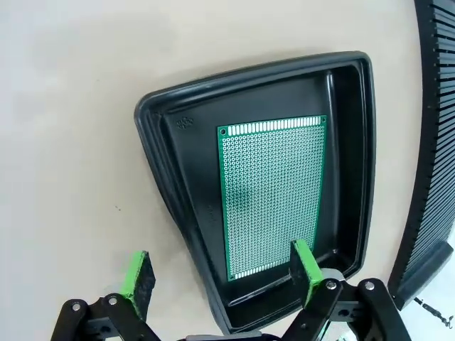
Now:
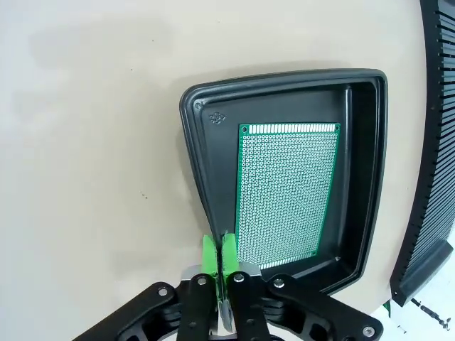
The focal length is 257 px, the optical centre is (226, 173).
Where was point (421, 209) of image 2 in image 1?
[418, 212]
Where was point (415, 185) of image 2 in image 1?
[412, 186]
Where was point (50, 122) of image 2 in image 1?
[23, 135]
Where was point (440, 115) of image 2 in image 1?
[437, 114]
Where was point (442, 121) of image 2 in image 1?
[439, 120]
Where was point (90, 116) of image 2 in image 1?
[60, 128]
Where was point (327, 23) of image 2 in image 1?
[311, 19]
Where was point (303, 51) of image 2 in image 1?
[284, 50]
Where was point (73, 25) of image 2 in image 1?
[41, 35]
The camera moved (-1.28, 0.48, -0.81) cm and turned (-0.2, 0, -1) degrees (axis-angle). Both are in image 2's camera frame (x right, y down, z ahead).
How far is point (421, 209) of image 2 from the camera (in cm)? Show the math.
In image 1: (418, 212)
Lens distortion: too large to triangulate
Estimated depth: about 26.0 cm
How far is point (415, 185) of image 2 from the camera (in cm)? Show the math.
In image 1: (412, 186)
Lens distortion: too large to triangulate
Estimated depth: about 25.7 cm
